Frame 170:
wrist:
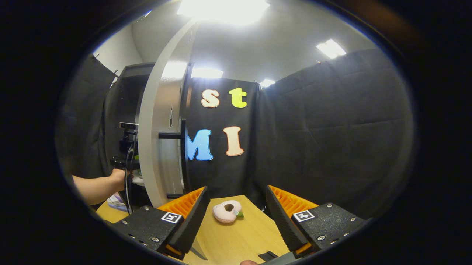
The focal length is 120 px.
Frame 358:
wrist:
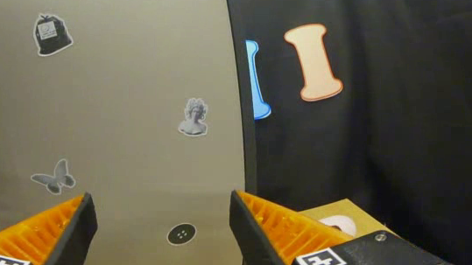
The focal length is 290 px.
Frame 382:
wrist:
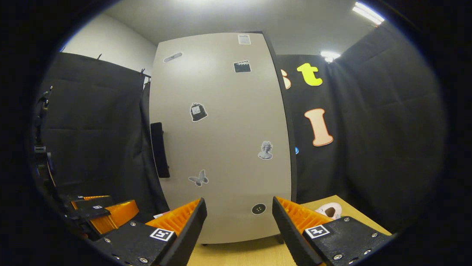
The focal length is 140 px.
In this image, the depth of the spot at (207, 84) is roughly 1.0 feet.
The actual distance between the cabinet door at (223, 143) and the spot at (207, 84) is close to 0.5 feet.
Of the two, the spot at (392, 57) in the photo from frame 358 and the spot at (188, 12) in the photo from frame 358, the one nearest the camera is the spot at (188, 12) in the photo from frame 358.
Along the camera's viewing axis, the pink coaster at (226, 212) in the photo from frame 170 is 1.7 feet out.
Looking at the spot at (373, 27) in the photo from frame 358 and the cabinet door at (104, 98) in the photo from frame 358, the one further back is the spot at (373, 27) in the photo from frame 358.
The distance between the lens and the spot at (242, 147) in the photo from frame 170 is 3.4 feet.
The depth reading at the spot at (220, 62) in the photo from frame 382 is 1.0 feet.
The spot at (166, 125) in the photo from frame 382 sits 1.0 feet from the camera.
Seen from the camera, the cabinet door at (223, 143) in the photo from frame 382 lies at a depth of 1.0 feet.
